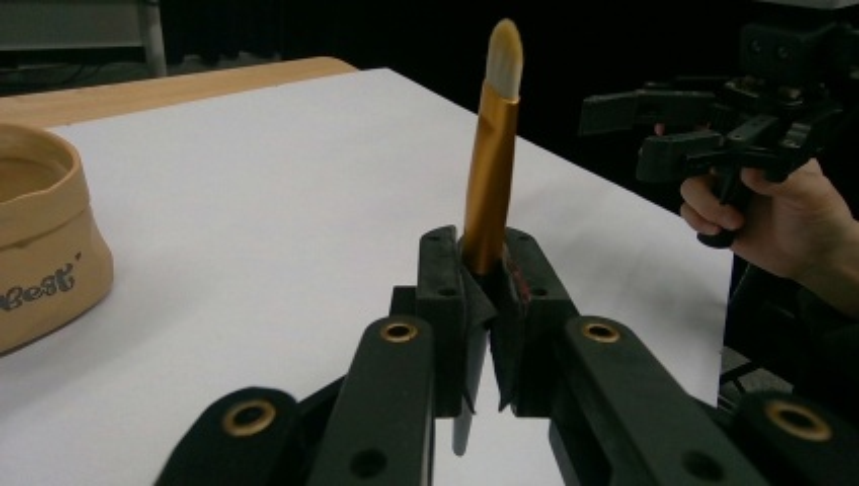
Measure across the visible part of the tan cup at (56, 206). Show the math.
Real size ≈ 9.1 cm
Endpoints: (56, 136), (56, 329)
Size in the image = 329 - 136 = 193 px
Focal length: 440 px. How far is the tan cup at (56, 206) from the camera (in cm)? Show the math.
Distance from the camera = focal length * real size / size in the image = 440 * 9.1 / 193 = 20.7 cm
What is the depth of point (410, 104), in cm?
54.4
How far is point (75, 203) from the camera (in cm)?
19.2
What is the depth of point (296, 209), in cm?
33.3
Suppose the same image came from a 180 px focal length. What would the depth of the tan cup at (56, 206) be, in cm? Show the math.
Distance from the camera = focal length * real size / size in the image = 180 * 9.1 / 193 = 8.5 cm
